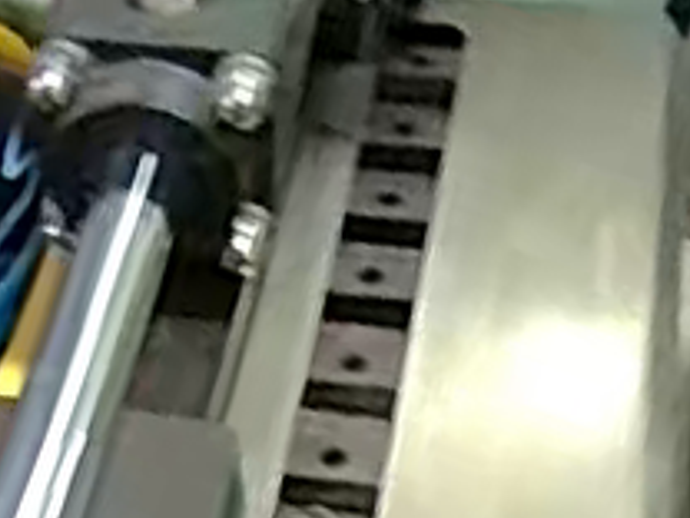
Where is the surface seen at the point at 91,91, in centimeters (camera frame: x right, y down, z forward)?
(-7.0, -4.7, 51.9)

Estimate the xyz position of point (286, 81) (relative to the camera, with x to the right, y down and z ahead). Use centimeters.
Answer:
(-1.7, -5.0, 53.2)

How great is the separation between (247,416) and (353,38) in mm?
186

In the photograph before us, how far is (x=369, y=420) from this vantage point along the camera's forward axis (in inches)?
22.67

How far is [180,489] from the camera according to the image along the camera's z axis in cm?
49.8

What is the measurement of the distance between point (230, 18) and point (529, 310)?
0.456 feet

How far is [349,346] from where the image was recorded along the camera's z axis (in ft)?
1.957

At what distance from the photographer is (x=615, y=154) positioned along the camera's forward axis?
0.660 meters

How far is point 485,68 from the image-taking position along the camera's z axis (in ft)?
2.274

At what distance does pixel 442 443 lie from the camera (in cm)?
56.1

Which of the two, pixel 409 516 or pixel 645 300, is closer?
pixel 409 516

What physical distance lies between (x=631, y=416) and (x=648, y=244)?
0.243ft

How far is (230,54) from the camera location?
0.528 m

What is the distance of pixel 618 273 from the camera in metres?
0.616

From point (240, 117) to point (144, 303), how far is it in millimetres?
60

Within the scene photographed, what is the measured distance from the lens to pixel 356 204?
643 mm

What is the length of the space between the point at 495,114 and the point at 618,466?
15.9 cm

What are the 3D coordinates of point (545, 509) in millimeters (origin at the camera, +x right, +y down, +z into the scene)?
(57, 72, 549)

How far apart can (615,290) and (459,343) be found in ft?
0.184
